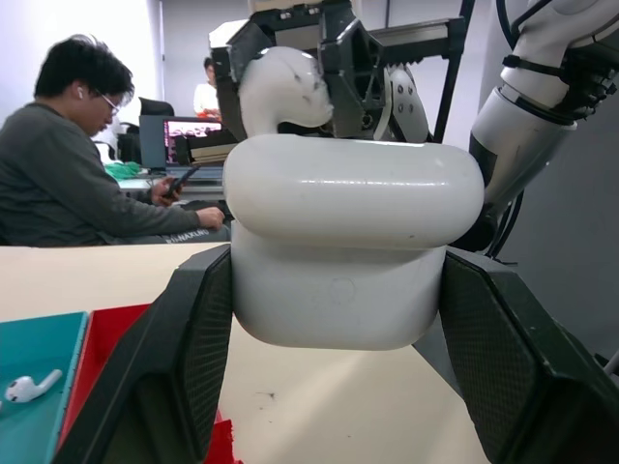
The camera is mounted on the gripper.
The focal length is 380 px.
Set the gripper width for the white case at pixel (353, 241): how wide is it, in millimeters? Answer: 50 millimeters
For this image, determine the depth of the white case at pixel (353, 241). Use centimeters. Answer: 8.0 centimeters
